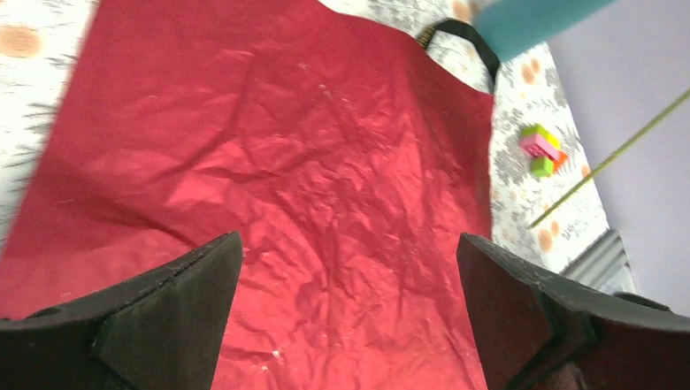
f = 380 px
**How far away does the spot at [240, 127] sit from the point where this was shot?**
38.3 cm

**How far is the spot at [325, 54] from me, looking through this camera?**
45.0 cm

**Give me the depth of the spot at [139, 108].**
33.9 cm

